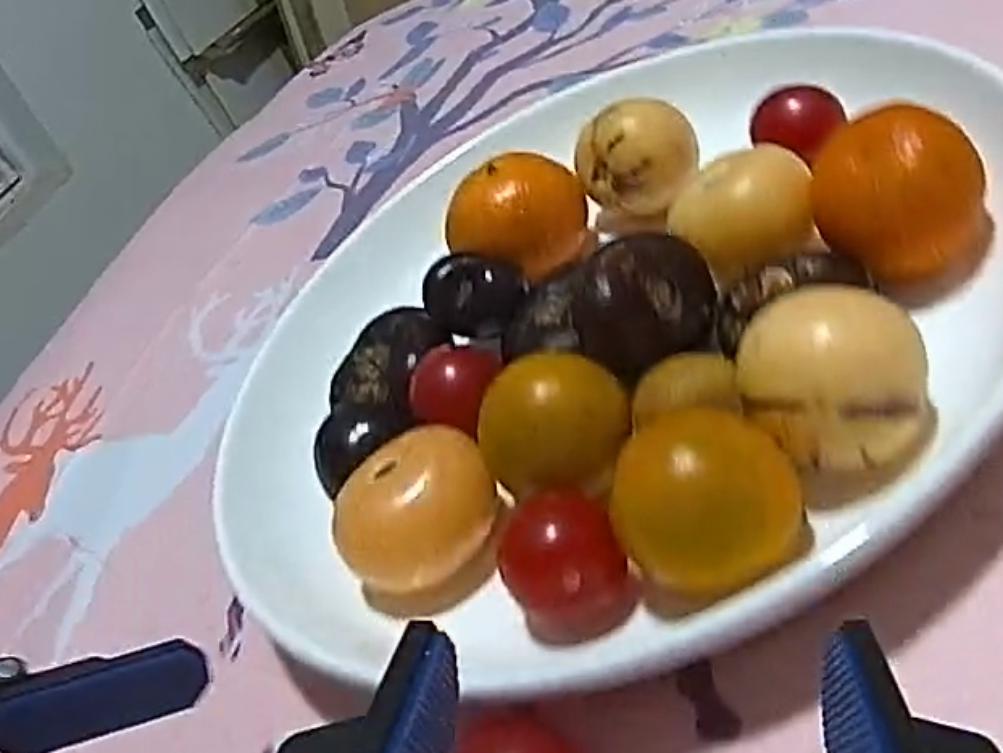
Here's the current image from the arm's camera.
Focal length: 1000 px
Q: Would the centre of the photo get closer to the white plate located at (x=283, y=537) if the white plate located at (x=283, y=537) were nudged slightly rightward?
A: yes
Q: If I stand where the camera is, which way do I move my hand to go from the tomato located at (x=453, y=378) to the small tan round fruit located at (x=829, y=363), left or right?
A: right
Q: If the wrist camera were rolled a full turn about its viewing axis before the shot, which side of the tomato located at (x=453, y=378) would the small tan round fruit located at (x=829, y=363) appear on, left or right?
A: right
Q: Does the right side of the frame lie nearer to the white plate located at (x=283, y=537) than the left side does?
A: no
